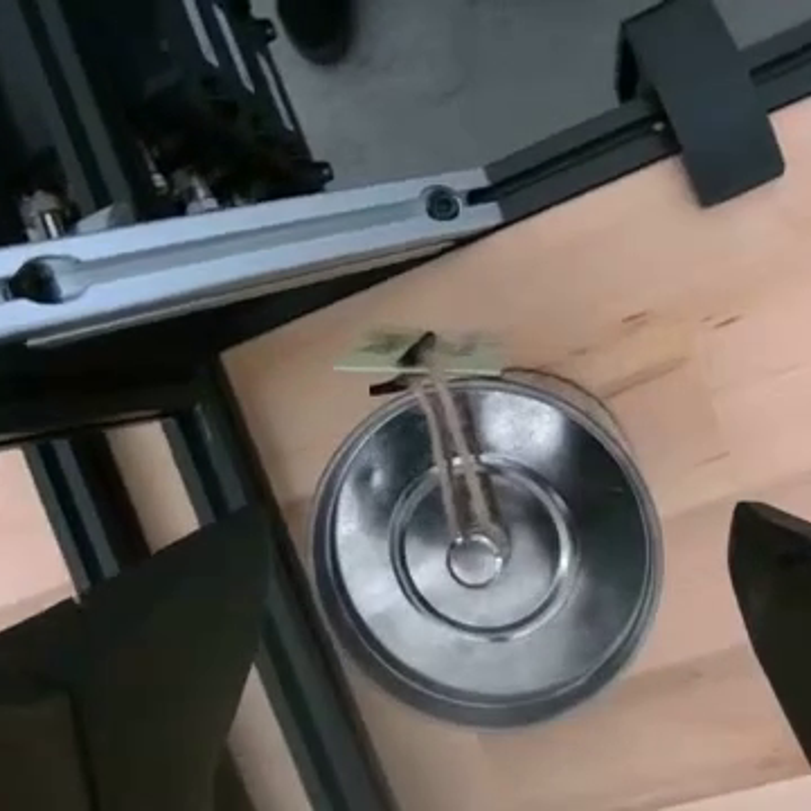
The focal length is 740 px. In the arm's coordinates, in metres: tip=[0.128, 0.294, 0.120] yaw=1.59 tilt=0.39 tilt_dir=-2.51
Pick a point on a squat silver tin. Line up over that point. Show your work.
Squat silver tin: at (487, 541)
Going straight down, the gripper lands at: (536, 490)
Error right in the picture ≈ -0.009 m
Error up in the picture ≈ -0.010 m
Picture right, in the arm's axes = (cos(yaw), sin(yaw)) = (cos(1.59), sin(1.59)) = (-0.019, 1.000)
Picture up, in the arm's axes = (-sin(yaw), cos(yaw)) = (-1.000, -0.019)
Move = error right · picture right + error up · picture up = -0.009 · (-0.019, 1.000) + (-0.010) · (-1.000, -0.019) = (0.010, -0.009) m
New position = tip + move = (0.128, 0.294) + (0.010, -0.009) = (0.138, 0.285) m
Distance to move = √(0.010² + (-0.009)²) = 0.013 m
Lined up already (within 0.02 m)? 0.013 < 0.02, so yes
